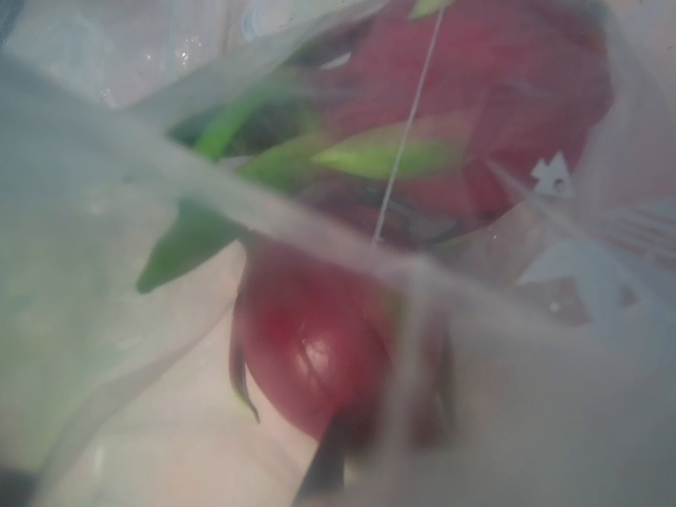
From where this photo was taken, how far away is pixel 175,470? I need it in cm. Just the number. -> 20.8
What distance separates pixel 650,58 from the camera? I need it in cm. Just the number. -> 14.7
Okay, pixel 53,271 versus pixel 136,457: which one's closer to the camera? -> pixel 136,457
